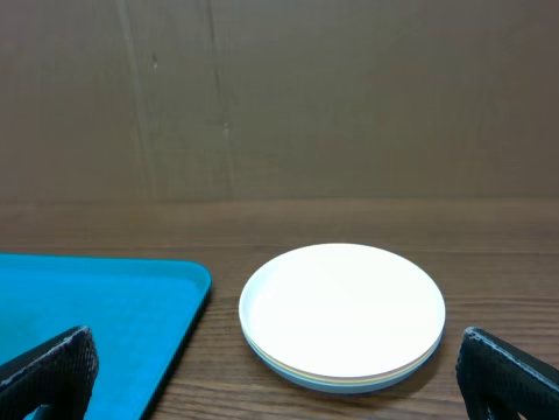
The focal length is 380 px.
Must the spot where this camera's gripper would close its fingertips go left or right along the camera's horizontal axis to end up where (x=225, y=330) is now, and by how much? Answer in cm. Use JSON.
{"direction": "left", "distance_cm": 5.0}

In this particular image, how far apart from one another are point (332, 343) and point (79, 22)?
0.59 metres

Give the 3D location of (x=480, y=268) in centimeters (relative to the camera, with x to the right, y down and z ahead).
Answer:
(22.2, 6.5, 41.7)

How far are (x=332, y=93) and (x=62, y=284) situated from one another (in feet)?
1.45

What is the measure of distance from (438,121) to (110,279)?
49.6 cm

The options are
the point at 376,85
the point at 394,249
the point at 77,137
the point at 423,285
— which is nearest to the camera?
the point at 423,285

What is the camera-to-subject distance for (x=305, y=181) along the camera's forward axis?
2.044 ft

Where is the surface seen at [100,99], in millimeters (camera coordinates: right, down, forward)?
(-296, -182, 618)

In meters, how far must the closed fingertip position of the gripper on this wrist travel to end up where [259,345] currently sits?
0.23

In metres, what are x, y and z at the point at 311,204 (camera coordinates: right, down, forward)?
(0.051, -0.008, 0.601)

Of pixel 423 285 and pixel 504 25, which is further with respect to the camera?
pixel 504 25

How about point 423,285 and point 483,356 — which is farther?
point 423,285

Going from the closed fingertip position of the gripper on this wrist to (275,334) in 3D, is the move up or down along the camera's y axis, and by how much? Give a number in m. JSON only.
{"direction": "down", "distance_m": 0.079}

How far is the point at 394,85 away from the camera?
54.4cm

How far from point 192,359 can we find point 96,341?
0.10 metres

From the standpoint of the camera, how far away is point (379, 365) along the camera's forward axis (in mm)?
304

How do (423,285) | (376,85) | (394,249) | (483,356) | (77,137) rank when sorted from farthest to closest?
(77,137)
(376,85)
(394,249)
(423,285)
(483,356)

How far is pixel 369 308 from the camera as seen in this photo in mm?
366

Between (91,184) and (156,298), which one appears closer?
(156,298)

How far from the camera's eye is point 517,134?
21.45 inches

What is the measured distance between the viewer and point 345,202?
1.967 feet

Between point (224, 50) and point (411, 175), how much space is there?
0.34 m

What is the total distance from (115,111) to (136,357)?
0.44 meters

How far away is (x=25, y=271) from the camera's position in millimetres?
479

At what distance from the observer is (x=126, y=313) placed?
1.286 feet

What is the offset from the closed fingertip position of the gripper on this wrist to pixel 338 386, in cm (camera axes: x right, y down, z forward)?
(4.5, 9.5, 18.3)

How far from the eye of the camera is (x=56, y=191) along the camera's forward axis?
702 mm
